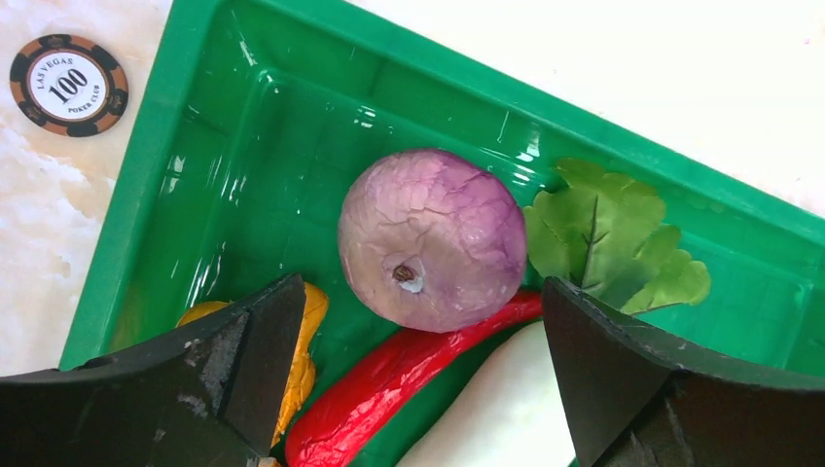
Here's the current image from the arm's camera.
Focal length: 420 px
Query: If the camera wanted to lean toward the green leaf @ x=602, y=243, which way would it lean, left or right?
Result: right
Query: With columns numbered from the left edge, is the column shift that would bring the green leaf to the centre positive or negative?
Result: negative
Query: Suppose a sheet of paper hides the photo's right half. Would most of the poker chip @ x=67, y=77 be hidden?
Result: no
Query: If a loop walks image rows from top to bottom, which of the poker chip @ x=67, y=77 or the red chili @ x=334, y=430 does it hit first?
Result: the poker chip
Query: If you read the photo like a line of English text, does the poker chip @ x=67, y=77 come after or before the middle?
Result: before
